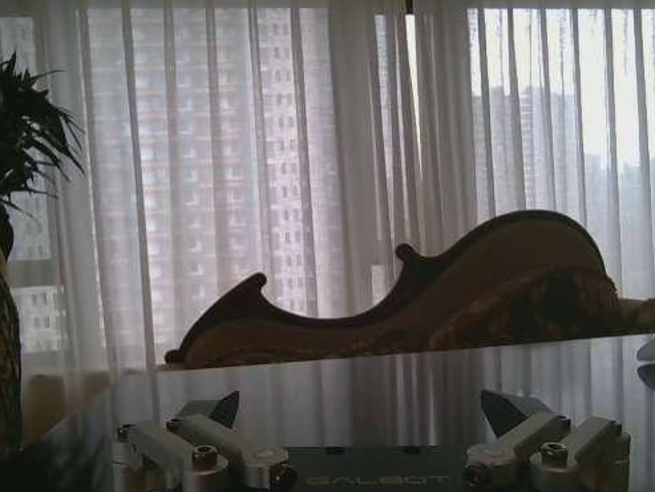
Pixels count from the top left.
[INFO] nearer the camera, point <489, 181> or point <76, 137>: point <76, 137>
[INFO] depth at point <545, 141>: 267 cm
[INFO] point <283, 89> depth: 250 cm
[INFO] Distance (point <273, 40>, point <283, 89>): 23 cm
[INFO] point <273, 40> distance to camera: 250 cm
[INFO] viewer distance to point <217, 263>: 244 cm
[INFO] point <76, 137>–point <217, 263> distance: 78 cm
